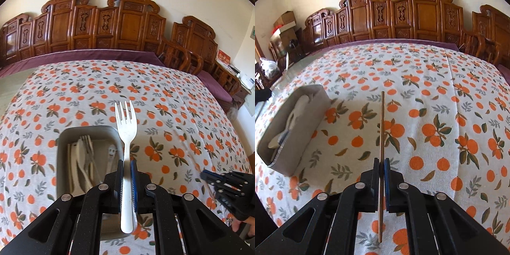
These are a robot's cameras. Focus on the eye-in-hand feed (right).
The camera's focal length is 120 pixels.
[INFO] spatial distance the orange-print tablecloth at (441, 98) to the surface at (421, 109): 6.1 centimeters
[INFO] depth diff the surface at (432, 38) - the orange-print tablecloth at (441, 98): 59.5 centimeters
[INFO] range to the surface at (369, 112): 23.2 centimeters
